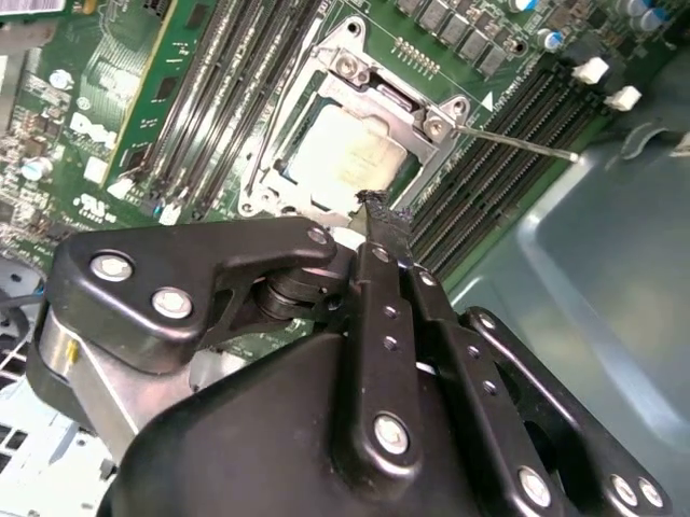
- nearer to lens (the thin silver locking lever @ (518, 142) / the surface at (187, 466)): The surface at (187, 466)
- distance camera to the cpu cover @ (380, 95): 17.8 cm
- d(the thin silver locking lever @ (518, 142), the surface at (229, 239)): 14.8 cm
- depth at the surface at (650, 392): 12.9 cm
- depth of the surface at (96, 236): 7.6 cm
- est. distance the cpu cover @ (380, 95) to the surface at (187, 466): 16.0 cm
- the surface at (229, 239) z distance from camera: 9.5 cm
